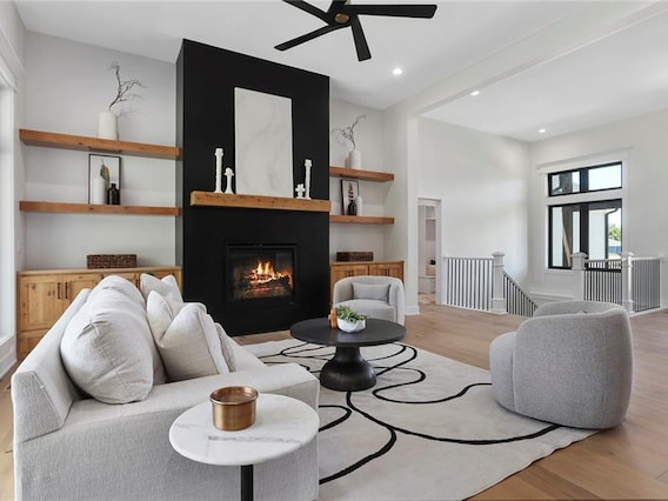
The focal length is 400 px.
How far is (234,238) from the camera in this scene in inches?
193

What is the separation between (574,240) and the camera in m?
8.58

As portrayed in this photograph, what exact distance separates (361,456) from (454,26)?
13.8 ft

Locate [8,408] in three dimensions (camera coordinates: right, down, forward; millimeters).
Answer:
(-2270, 1104, 2756)

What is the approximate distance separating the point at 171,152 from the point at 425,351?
3.72m

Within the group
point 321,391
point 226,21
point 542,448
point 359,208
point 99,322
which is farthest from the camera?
point 359,208

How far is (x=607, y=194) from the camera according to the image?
7925mm

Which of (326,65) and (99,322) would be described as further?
(326,65)

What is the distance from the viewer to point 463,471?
1.96 meters

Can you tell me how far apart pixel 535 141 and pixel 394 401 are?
8267 mm

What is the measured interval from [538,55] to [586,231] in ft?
17.2

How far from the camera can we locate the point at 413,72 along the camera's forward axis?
536 centimetres

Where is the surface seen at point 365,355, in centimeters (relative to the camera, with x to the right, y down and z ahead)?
(31, 105, 400)

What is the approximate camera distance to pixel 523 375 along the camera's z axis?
99.6 inches

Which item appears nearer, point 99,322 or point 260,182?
point 99,322

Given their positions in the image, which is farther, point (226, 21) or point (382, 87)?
point (382, 87)

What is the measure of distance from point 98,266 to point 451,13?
14.8ft

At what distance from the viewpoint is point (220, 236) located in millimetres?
4812

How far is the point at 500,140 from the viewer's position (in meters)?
8.65

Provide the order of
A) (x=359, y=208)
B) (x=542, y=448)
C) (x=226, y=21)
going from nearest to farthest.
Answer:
(x=542, y=448)
(x=226, y=21)
(x=359, y=208)

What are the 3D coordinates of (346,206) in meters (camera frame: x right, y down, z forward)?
(0.20, -0.71, 6.45)

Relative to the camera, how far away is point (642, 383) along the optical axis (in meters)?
3.25

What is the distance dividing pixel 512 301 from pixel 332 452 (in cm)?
637
